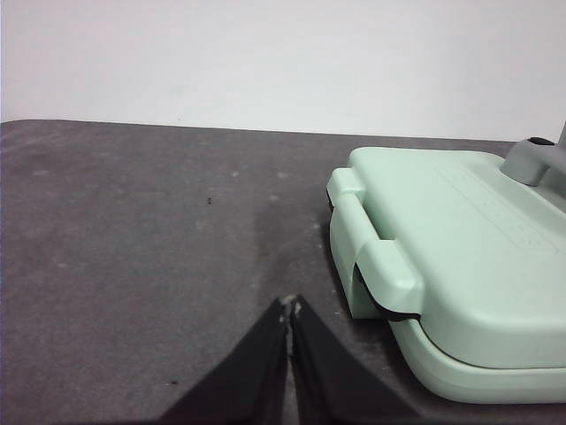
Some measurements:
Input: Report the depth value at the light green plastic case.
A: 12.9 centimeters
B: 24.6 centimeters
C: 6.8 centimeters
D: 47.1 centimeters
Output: B
